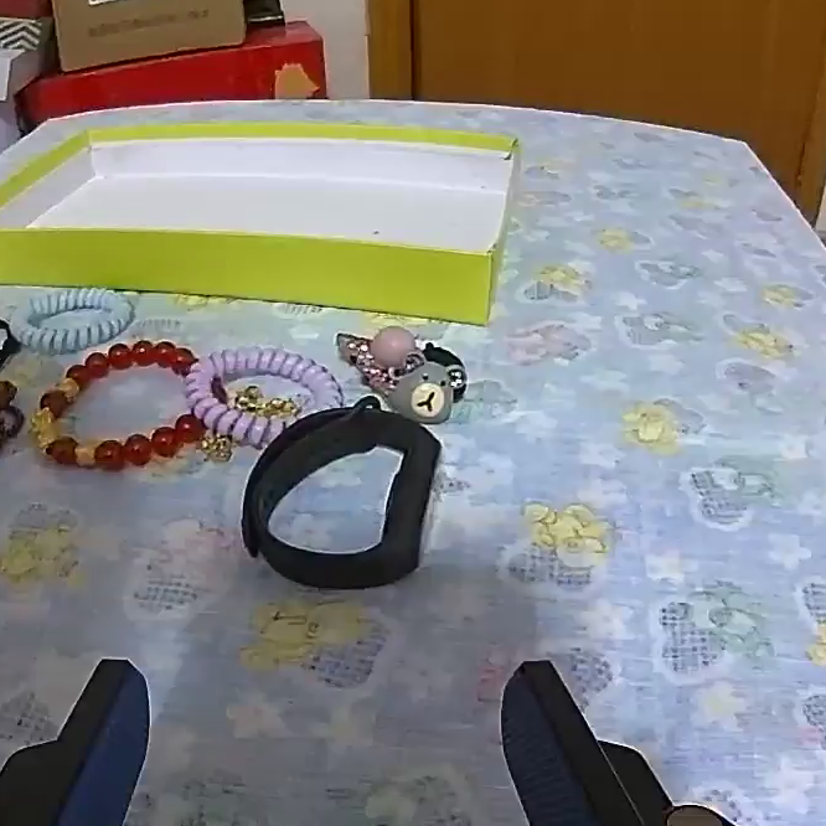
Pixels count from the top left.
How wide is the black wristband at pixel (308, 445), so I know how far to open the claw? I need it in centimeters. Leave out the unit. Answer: 5.4
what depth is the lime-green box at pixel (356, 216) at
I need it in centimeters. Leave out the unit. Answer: 38.2
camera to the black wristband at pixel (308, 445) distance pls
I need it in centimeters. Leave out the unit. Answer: 23.7
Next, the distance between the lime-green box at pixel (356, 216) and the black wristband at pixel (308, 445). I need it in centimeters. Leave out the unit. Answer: 19.5
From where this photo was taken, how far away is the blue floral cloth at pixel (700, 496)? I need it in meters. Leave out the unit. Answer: 0.227
